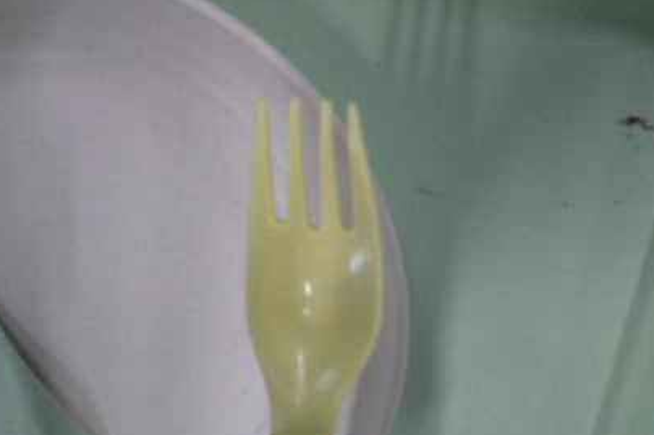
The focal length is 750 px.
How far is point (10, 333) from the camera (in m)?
0.218
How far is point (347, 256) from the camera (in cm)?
14.8
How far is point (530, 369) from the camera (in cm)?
23.2
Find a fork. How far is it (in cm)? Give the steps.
Location: (314, 299)
Edges: (258, 358), (368, 358)
Size in pixels = 368 - 258 = 110 px
Actual size ≈ 2.2 cm
Depth = focal length * actual size / size in pixels = 750 * 2.2 / 110 = 15.0 cm
